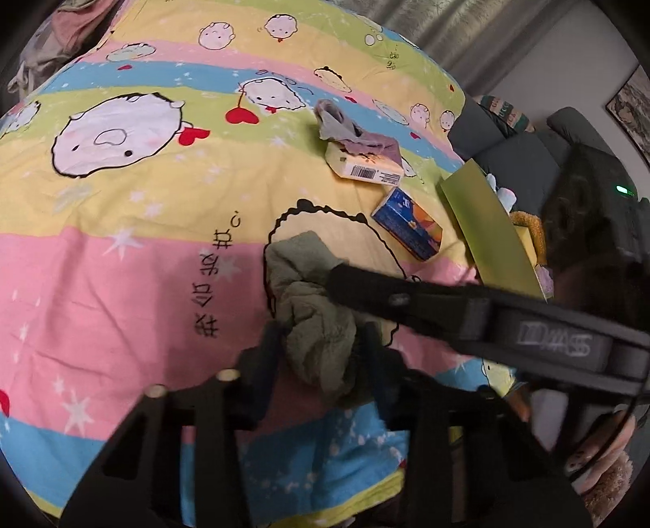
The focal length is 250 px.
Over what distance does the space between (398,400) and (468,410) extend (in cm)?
2.4

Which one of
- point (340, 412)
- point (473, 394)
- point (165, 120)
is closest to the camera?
point (473, 394)

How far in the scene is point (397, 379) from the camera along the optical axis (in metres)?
0.077

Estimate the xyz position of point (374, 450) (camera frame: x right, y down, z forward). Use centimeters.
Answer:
(2.8, 10.6, 11.2)

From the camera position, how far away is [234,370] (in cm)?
7.9

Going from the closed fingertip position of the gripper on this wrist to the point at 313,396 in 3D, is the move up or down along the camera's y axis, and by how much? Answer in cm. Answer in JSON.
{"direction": "down", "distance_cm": 3.6}

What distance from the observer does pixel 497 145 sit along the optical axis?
71.9cm

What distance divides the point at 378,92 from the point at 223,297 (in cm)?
62.4

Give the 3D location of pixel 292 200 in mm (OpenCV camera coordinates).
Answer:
(-27, -55, 201)

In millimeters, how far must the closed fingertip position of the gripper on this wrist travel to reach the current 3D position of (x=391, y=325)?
69

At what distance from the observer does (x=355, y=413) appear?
0.120 metres

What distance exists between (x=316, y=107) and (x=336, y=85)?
1.021 ft

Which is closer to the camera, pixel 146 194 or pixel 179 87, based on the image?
pixel 146 194

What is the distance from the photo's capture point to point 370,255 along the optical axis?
210 millimetres

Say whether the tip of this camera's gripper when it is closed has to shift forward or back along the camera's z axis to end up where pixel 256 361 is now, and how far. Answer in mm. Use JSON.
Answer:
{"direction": "back", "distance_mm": 46}

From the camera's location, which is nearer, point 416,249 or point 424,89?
point 416,249

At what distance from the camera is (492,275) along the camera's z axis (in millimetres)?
258

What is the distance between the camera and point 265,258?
0.159 m

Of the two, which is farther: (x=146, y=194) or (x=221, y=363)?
(x=146, y=194)

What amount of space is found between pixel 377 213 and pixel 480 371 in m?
0.196

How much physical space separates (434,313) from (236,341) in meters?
0.101

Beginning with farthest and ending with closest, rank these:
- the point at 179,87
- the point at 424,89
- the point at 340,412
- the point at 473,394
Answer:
the point at 424,89, the point at 179,87, the point at 340,412, the point at 473,394

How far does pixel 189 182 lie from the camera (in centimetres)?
16.2

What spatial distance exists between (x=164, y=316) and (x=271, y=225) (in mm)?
99

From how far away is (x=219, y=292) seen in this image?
5.31 inches

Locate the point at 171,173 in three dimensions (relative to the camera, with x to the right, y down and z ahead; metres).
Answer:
(-0.120, -0.072, 0.158)

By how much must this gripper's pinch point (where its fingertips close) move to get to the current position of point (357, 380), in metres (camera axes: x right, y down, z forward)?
(0.015, 0.018, -0.025)
